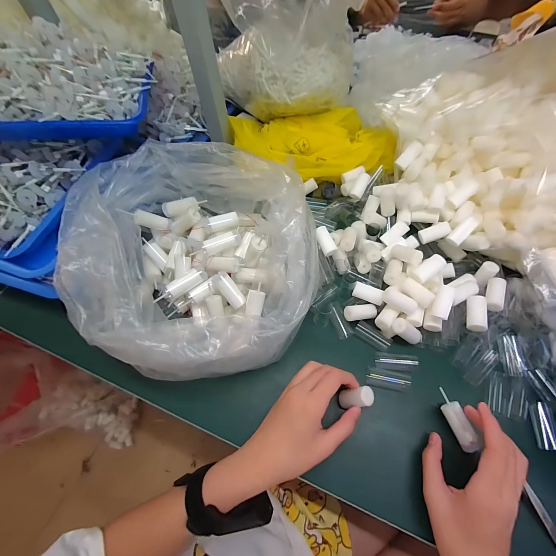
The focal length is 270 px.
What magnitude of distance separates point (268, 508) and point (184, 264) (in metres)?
0.304

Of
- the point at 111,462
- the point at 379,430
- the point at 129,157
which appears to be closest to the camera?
the point at 379,430

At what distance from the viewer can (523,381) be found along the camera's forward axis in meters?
0.319

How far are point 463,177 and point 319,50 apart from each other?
30.6 cm

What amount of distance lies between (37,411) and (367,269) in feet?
3.697

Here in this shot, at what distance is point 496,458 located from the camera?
0.759ft

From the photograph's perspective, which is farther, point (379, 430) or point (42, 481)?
point (42, 481)

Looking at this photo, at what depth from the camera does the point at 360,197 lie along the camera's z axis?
450 mm

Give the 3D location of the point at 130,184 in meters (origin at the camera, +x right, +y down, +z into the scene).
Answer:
(-0.205, -0.131, 0.401)

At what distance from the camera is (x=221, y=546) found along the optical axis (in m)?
0.367

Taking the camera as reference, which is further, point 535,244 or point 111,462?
point 111,462

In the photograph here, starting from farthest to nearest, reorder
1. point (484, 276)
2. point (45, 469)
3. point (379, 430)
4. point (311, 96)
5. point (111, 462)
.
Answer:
point (45, 469) → point (111, 462) → point (311, 96) → point (484, 276) → point (379, 430)

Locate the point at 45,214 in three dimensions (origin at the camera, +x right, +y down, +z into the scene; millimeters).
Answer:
(-359, -98, 447)

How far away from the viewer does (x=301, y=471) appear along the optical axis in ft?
0.865

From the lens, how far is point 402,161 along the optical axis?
42.2cm

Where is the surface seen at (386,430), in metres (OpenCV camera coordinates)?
(0.130, 0.182, 0.316)

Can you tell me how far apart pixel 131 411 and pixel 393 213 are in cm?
108.4

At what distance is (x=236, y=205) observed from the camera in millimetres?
405

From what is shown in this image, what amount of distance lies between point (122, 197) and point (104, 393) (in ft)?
3.137

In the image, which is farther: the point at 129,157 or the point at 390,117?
the point at 390,117

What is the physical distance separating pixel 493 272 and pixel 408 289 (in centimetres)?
11.3

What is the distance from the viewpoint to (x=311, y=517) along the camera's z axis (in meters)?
0.406

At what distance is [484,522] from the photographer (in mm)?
222
